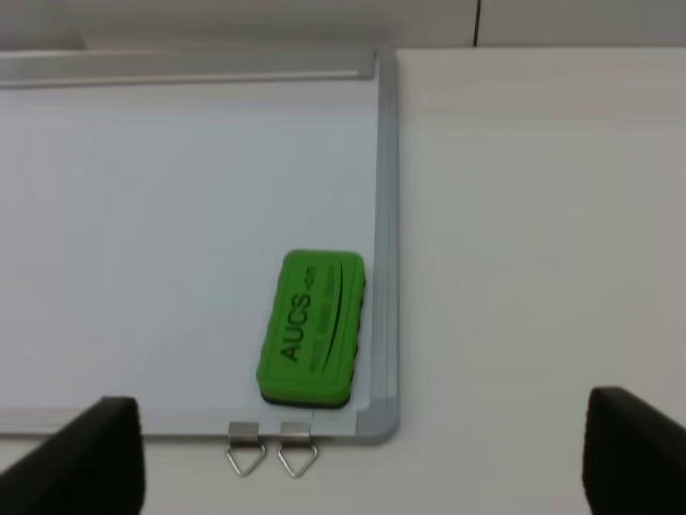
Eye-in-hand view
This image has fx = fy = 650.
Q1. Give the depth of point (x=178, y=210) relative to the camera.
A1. 51.0 centimetres

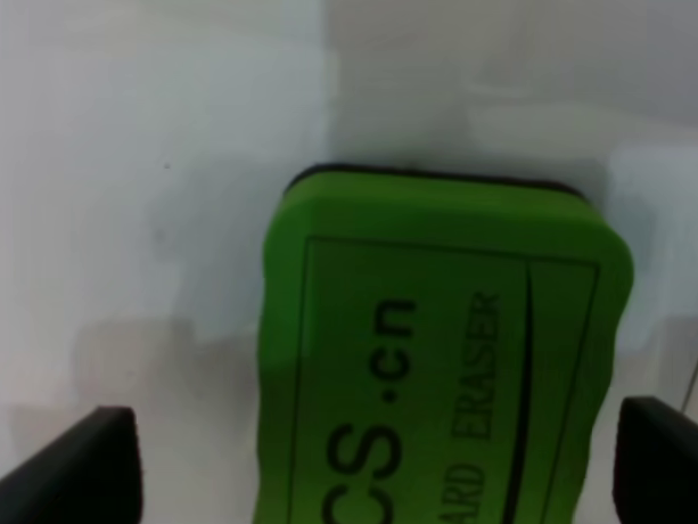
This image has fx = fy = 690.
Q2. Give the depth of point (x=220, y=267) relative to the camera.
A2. 14.5 centimetres

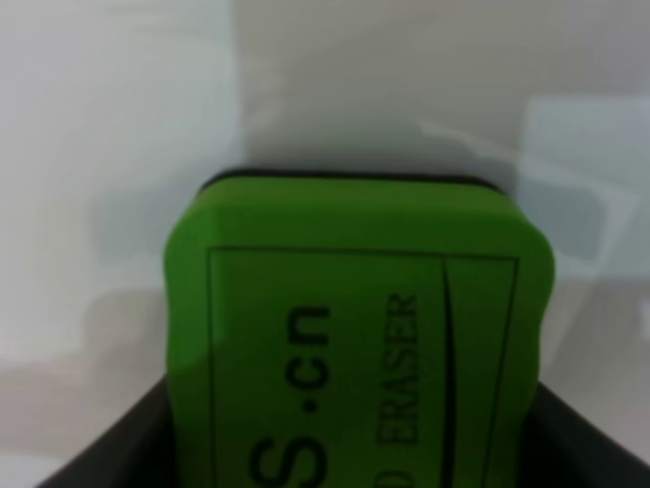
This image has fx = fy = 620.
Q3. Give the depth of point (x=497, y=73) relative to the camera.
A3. 10.7 centimetres

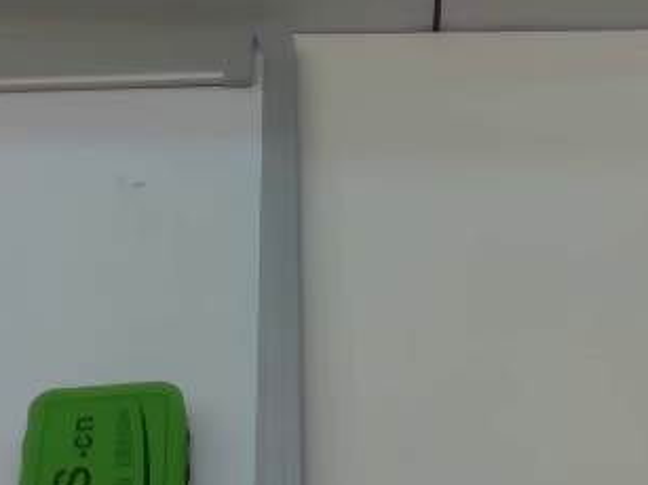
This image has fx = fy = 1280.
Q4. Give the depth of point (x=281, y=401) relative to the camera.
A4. 48.8 centimetres

